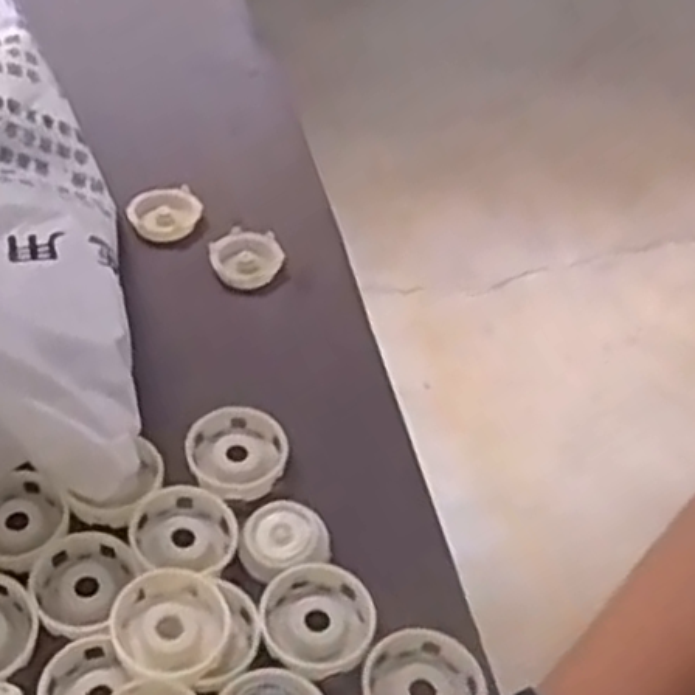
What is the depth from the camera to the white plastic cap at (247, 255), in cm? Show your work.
Edges: (208, 257), (286, 257)
Actual span parallel to the image plane ≈ 6.3 cm
Apparent span = 286 - 208 = 78 px
Focal length ≈ 1030 px
Depth = focal length × actual span / apparent span = 1030 × 6.3 / 78 = 83.2 cm
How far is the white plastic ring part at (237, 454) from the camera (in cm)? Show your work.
Edges: (185, 454), (289, 454)
Actual span parallel to the image plane ≈ 7.1 cm
Apparent span = 289 - 185 = 104 px
Depth = focal length × actual span / apparent span = 1030 × 7.1 / 104 = 70.3 cm
